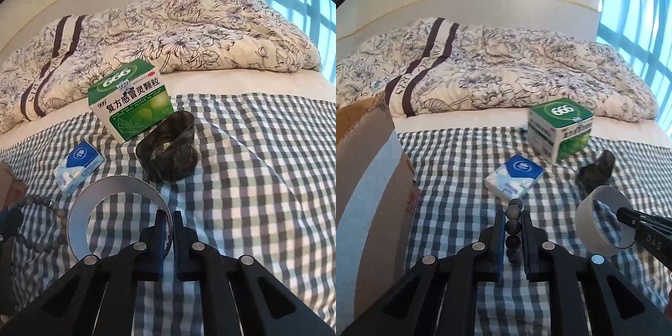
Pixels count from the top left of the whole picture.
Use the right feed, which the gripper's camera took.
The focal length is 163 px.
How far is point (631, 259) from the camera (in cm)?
15.4
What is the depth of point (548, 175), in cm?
24.8
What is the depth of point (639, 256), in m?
0.156
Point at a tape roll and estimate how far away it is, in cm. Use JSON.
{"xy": [586, 222], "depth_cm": 15.0}
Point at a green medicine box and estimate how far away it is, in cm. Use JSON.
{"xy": [559, 128], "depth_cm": 21.0}
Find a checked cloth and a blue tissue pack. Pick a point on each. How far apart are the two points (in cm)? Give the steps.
Checked cloth: at (455, 162), depth ≈ 25.3 cm
Blue tissue pack: at (514, 178), depth ≈ 21.9 cm
Offset across the image ≈ 10.0 cm
Depth offset = 25.3 − 21.9 = 3.4 cm
Total distance = √(offset across the image² + depth offset²) = √(10.0² + 3.4²) = 10.6 cm
